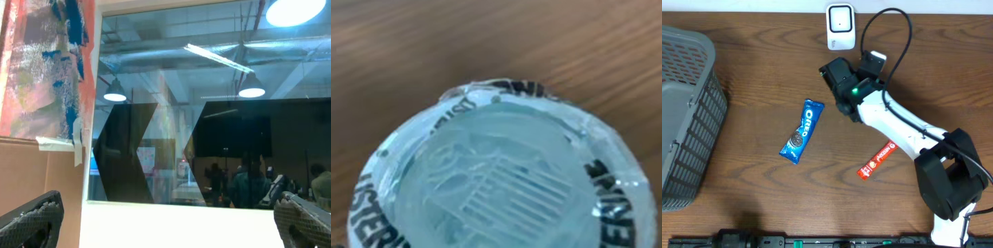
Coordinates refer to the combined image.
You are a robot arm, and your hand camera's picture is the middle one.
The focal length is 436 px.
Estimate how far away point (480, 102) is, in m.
0.084
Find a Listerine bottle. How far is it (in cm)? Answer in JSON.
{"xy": [506, 217], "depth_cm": 7.2}
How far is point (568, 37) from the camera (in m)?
0.254
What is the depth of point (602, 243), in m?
0.069
